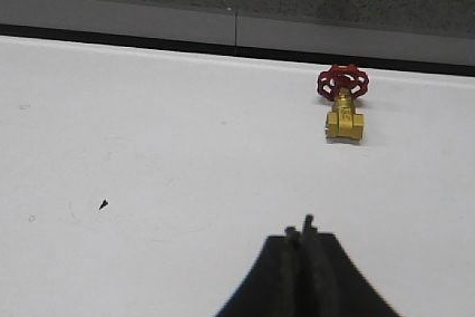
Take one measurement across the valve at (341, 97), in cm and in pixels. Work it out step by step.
Actual size ≈ 7.2 cm
Edges: (340, 137), (343, 65)
Apparent size = √((343 - 340)² + (137 - 65)²) = 72 px
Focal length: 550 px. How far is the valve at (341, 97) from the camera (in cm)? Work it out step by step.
Distance = focal length × actual size / apparent size = 550 × 7.2 / 72 = 55.0 cm
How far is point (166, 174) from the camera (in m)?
0.47
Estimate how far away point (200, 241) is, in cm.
41.7
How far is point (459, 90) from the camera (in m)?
0.60
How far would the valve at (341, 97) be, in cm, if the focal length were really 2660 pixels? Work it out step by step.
Distance = focal length × actual size / apparent size = 2660 × 7.2 / 72 = 266.0 cm
